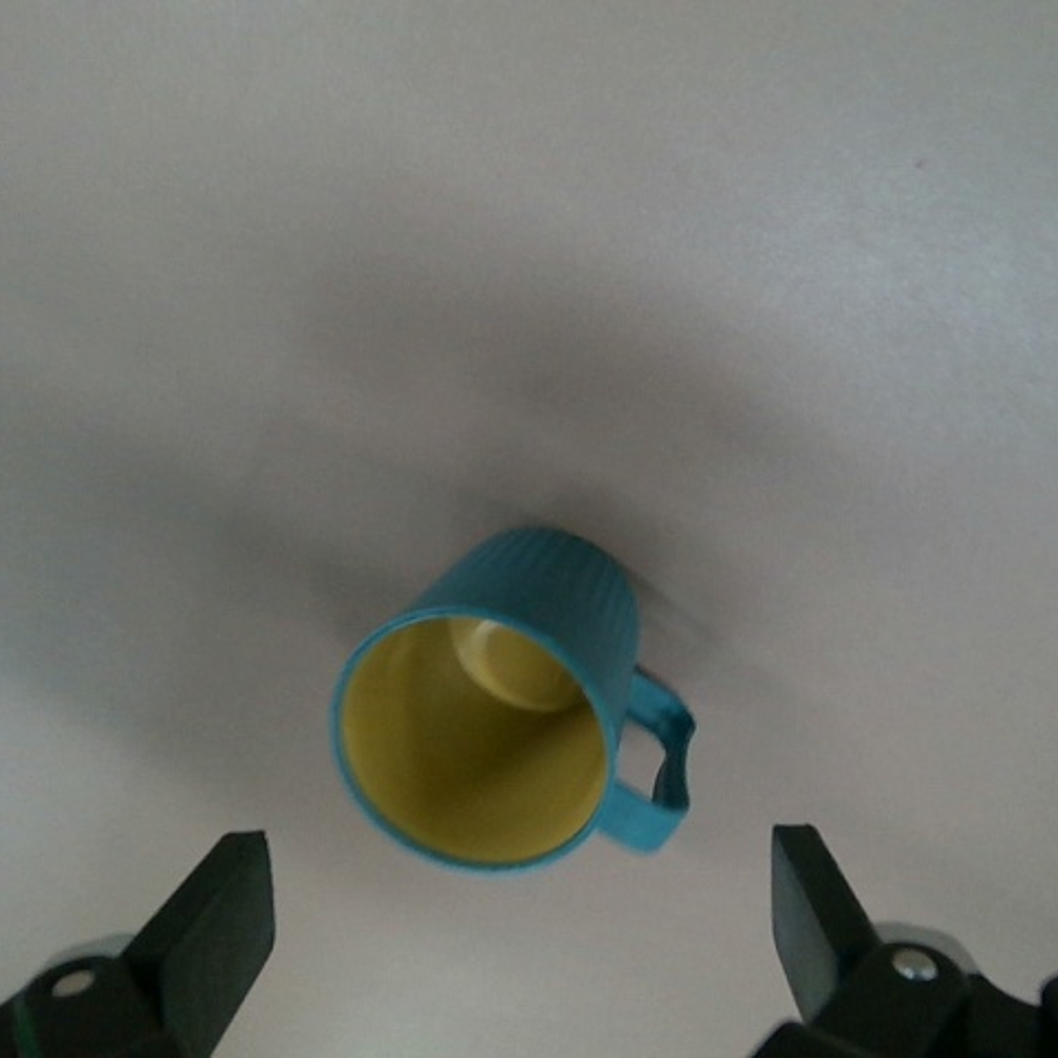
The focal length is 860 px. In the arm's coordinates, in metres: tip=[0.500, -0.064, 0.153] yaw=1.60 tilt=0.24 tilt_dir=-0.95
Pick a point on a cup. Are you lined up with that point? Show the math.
Cup: at (488, 704)
Where the gripper would land: (588, 685)
Offset right in the picture ~ -0.051 m
Offset up in the picture ~ -0.043 m
Picture right, in the arm's axes = (cos(yaw), sin(yaw)) = (cos(1.60), sin(1.60)) = (-0.029, 1.000)
Picture up, in the arm's axes = (-sin(yaw), cos(yaw)) = (-1.000, -0.029)
Move = offset right * picture right + offset up * picture up = -0.051 * (-0.029, 1.000) + (-0.043) * (-1.000, -0.029) = (0.044, -0.050) m
New position = tip + move = (0.500, -0.064) + (0.044, -0.050) = (0.544, -0.114) m
Length of the move = sqrt(0.044**2 + (-0.050)**2) = 0.067 m
Lined up (within 0.02 m)? 0.067 >= 0.02, so no
